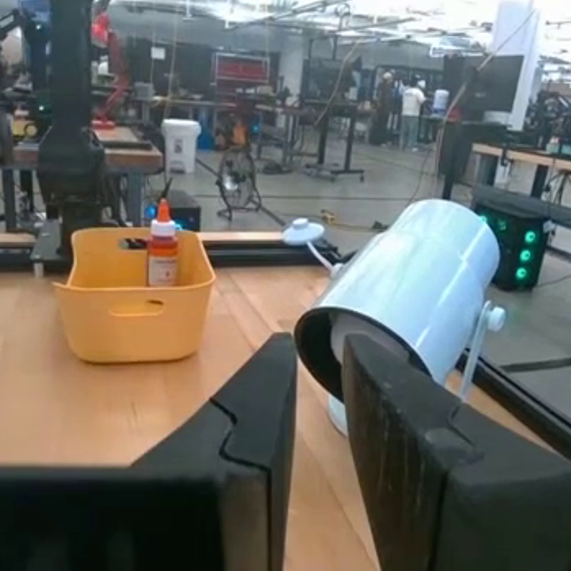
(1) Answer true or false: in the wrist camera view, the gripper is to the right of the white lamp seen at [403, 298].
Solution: false
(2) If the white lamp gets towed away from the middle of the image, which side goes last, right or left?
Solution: left
